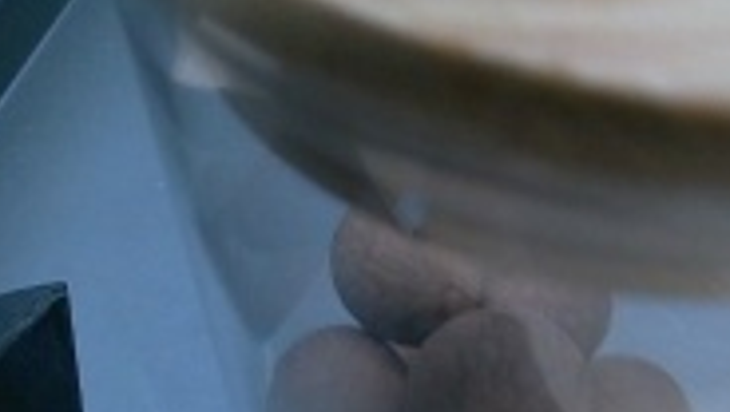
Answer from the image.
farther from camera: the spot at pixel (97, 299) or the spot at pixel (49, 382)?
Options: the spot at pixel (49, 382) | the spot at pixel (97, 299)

the spot at pixel (97, 299)

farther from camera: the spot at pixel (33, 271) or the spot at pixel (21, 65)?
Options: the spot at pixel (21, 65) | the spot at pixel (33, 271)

the spot at pixel (21, 65)

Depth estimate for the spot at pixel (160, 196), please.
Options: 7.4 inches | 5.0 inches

7.4 inches

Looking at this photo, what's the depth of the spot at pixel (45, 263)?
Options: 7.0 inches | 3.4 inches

7.0 inches

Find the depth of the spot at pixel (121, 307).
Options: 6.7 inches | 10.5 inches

6.7 inches

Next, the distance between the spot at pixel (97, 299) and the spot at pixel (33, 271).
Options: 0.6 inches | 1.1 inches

0.6 inches

